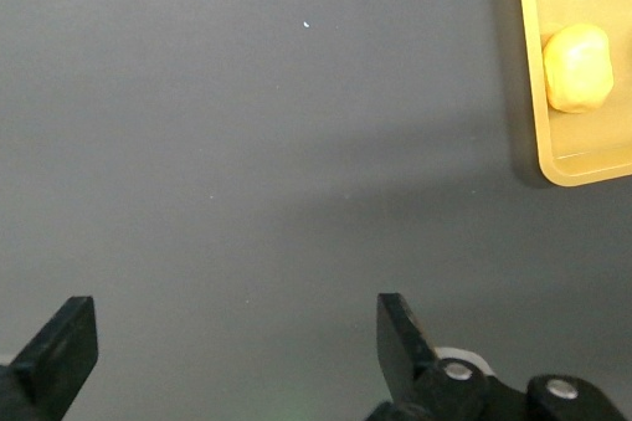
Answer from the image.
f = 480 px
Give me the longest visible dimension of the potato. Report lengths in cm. approximately 8.9 centimetres
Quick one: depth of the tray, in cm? approximately 52.6 centimetres
